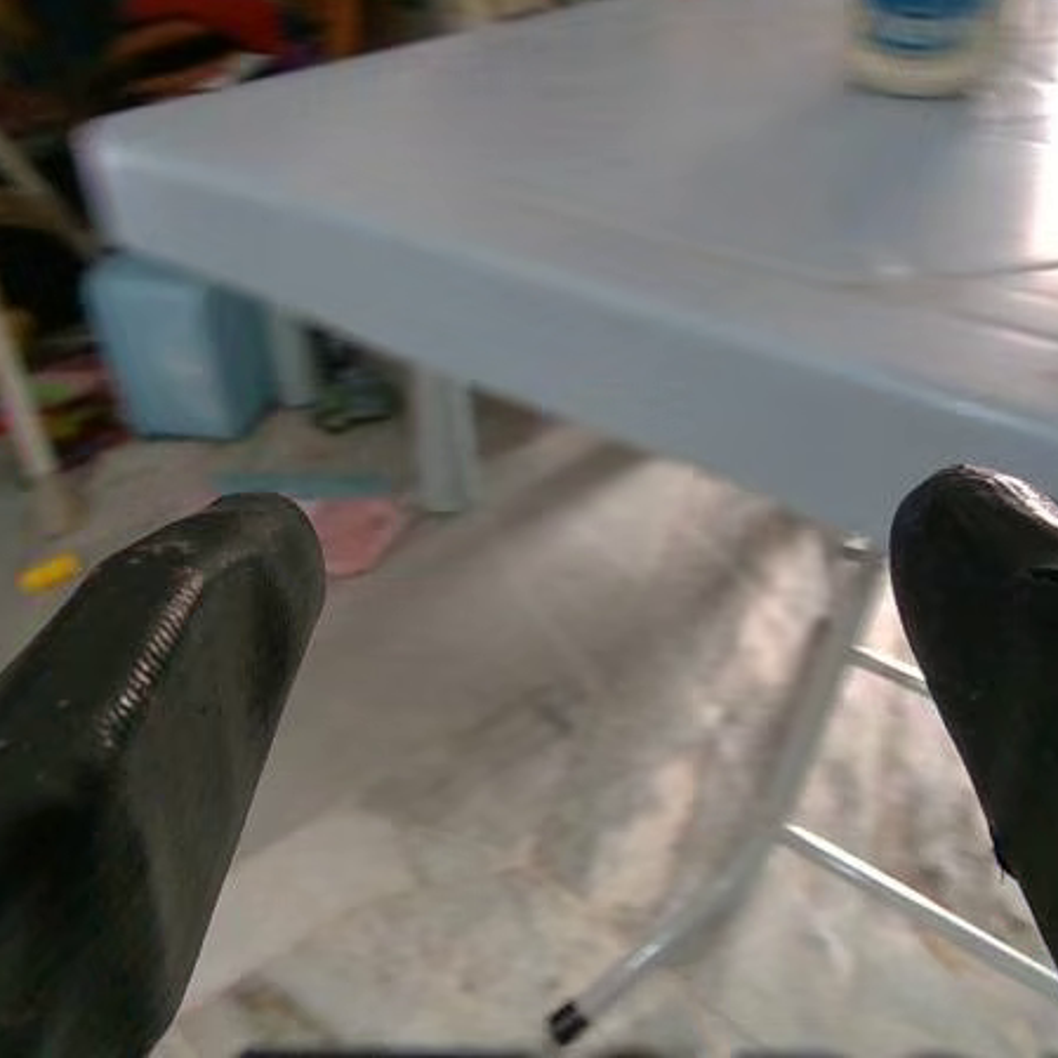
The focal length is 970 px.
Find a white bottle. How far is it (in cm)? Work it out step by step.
Location: (927, 3)
Endpoints: (851, 5), (997, 14)
Span in the image = √((997 − 851)² + (14 − 5)²) = 146 px
Physical span ≈ 5.0 cm
Distance = focal length × physical span / span in the image = 970 × 5.0 / 146 = 33.2 cm
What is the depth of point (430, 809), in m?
0.990
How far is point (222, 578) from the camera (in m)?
0.078
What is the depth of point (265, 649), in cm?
8.7
